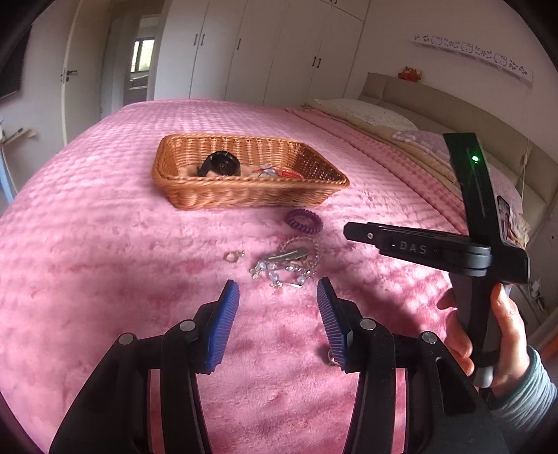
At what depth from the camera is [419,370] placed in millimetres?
53

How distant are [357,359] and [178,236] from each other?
0.226m

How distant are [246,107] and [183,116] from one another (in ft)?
1.733

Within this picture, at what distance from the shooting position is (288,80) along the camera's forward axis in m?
1.877

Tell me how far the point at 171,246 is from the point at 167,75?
2096mm

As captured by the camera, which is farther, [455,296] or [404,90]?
[404,90]

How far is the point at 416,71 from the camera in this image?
118.6 centimetres

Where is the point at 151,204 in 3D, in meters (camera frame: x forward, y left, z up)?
(0.262, 0.179, 0.037)

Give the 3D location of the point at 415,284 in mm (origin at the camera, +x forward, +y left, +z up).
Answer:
(260, -198, -77)

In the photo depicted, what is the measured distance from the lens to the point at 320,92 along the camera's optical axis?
6.773ft

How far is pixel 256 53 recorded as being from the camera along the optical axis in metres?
1.569

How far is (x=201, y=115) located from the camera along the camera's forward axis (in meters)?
0.755

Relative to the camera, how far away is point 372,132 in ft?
3.321

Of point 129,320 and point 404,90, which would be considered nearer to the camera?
point 129,320

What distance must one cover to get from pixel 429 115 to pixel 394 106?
0.354 metres

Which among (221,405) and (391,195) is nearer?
(221,405)

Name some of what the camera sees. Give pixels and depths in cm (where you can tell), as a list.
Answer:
- wicker basket [195,190]: 23.2 cm
- small ring [232,256]
- silver hair clip [289,255]: 24.1 cm
- purple coil hair tie [303,220]

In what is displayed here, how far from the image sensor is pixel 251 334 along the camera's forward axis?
0.539 ft
